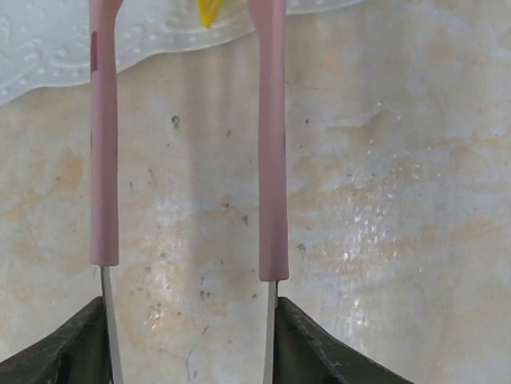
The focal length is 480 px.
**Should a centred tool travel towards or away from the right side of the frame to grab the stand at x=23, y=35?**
away from

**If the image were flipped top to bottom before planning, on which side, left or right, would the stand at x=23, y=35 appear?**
left

